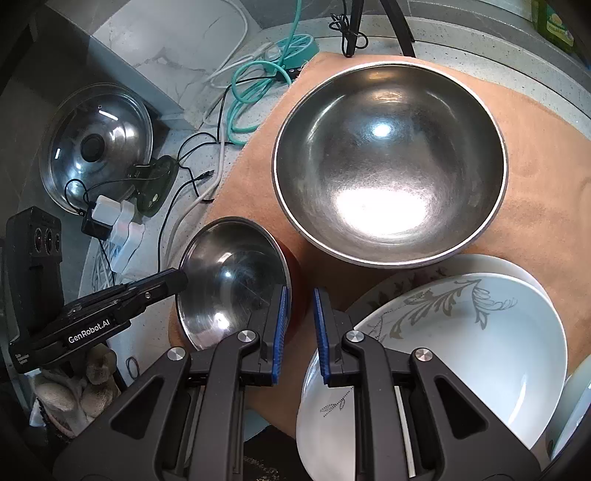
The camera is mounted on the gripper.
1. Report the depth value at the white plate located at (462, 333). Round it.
4 inches
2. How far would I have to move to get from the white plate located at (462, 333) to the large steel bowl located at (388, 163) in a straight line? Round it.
5 inches
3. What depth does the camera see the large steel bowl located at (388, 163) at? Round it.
5 inches
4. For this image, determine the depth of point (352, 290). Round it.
6 inches
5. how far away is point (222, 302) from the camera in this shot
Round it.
7 inches
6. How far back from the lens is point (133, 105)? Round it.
14 inches
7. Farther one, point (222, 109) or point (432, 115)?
point (222, 109)
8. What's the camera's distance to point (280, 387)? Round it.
6 inches
